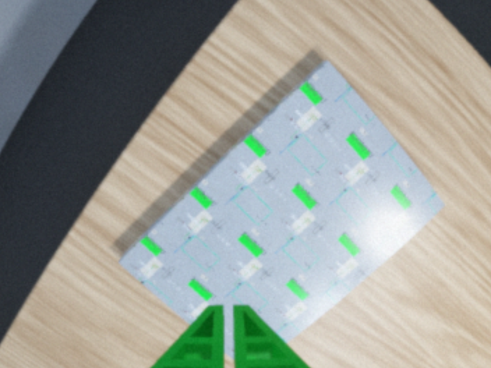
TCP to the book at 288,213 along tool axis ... 245 mm.
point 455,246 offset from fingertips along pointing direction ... 264 mm.
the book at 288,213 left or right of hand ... Right.
